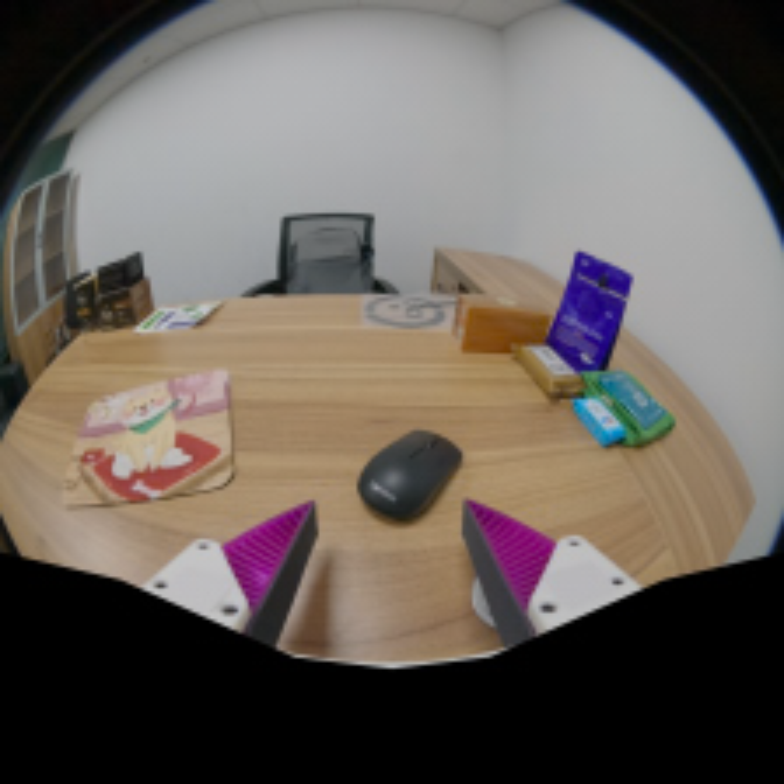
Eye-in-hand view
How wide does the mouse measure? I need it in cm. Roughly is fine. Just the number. 6
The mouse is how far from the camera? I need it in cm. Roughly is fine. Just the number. 24
